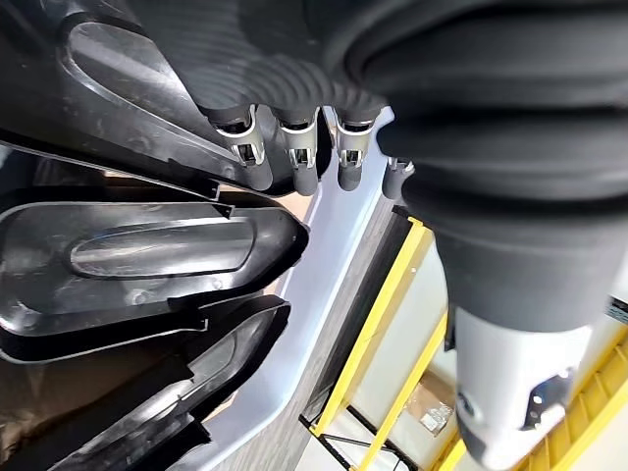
distance pixel (23, 390) and pixel (88, 160)
A. 91 millimetres
B. 362 millimetres
C. 721 millimetres
D. 182 millimetres
D
Determine whether pixel (120, 157) or pixel (207, 383) is closer to the camera.
A. pixel (207, 383)
B. pixel (120, 157)
B
Let me know the depth of pixel (46, 250).
A. 206 millimetres
B. 134 millimetres
A
Which would the camera see as farther away: pixel (183, 154) or pixel (88, 160)?
A. pixel (183, 154)
B. pixel (88, 160)
A
Checking: how far is pixel (23, 390) from my camera right now?
A. 516 millimetres
B. 341 millimetres
C. 780 millimetres
D. 226 millimetres
D
Based on this photo, what's the distance between pixel (207, 383) and pixel (36, 429)?
A. 32 millimetres
B. 52 millimetres
C. 140 millimetres
D. 85 millimetres
C
Tell me the distance from the viewpoint to pixel (36, 429).
A. 471 millimetres
B. 943 millimetres
C. 235 millimetres
C
